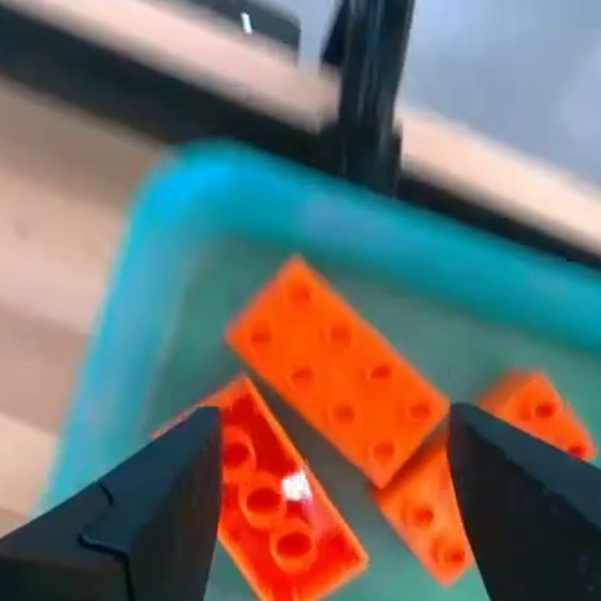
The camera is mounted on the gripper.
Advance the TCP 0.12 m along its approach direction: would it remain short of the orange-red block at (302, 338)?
No

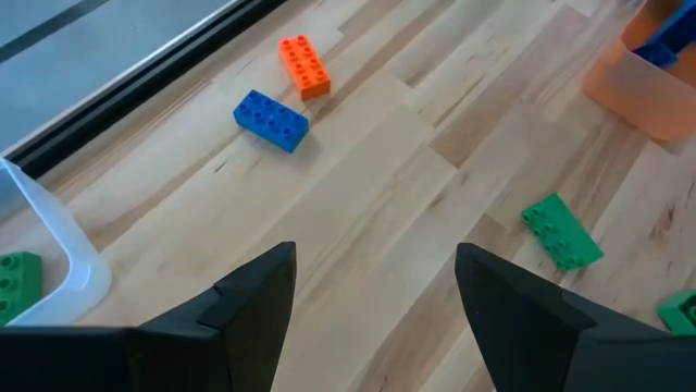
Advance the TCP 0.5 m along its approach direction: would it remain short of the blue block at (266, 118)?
No

